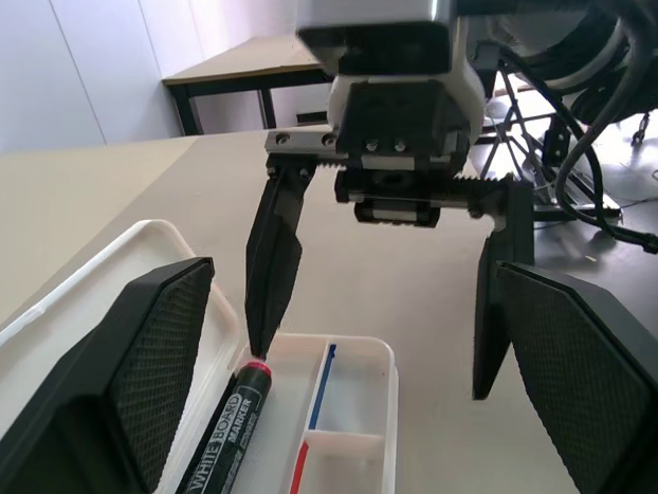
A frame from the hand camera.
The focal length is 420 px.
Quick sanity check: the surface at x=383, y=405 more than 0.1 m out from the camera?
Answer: Yep.
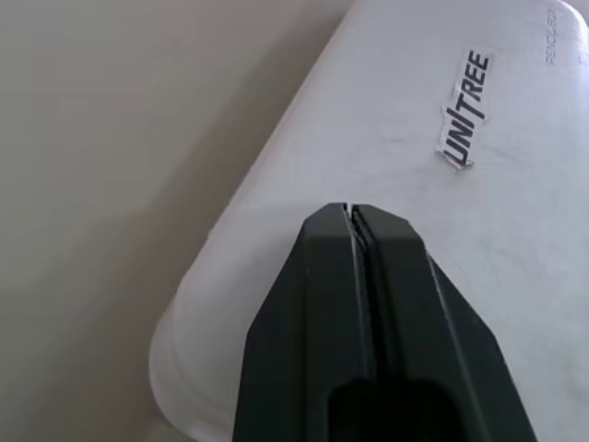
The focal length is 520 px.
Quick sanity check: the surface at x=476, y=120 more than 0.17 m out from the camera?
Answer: Nope.
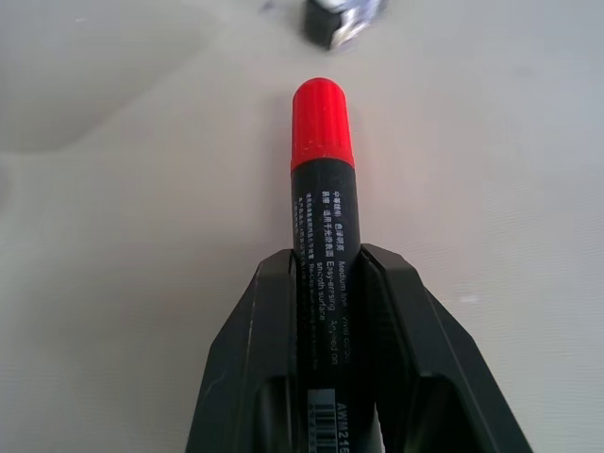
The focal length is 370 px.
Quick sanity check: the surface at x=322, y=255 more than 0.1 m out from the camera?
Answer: Nope.
